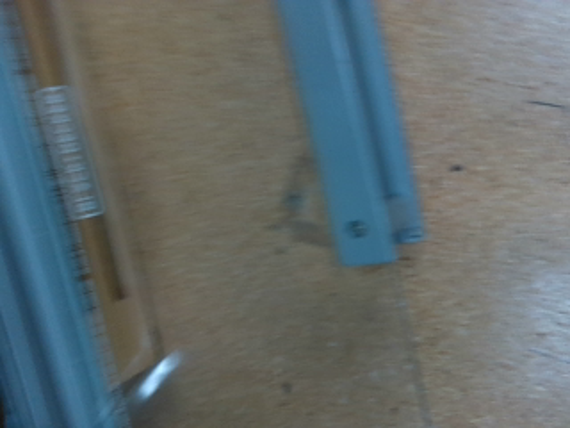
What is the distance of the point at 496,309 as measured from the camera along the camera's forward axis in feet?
0.818

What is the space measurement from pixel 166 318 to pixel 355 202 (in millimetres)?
172

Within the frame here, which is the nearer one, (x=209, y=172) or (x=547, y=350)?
(x=547, y=350)

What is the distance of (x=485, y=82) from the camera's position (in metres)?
0.233

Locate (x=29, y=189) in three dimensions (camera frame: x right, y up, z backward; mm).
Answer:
(-123, 11, -256)

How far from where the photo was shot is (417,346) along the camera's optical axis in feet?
0.876

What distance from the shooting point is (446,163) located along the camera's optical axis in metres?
0.246

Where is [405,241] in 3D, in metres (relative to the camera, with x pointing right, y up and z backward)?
(0.048, -0.012, -0.234)

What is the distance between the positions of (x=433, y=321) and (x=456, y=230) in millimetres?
46

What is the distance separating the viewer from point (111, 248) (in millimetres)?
309

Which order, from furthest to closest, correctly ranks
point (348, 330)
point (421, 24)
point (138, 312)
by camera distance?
point (138, 312) → point (348, 330) → point (421, 24)

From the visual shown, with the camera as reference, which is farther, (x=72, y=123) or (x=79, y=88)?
(x=79, y=88)

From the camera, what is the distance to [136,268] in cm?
32.4

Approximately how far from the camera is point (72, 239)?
0.859 ft

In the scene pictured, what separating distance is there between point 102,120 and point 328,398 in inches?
7.88

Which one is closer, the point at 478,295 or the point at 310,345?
the point at 478,295

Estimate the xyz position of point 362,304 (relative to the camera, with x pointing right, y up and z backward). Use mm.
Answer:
(34, -46, -274)

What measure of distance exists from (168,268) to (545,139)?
20.9 cm

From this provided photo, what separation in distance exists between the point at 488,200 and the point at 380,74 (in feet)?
0.242

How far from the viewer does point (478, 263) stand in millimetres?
248

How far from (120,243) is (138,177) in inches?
1.56

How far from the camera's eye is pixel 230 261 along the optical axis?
0.300 metres

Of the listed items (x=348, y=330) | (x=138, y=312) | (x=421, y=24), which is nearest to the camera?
(x=421, y=24)
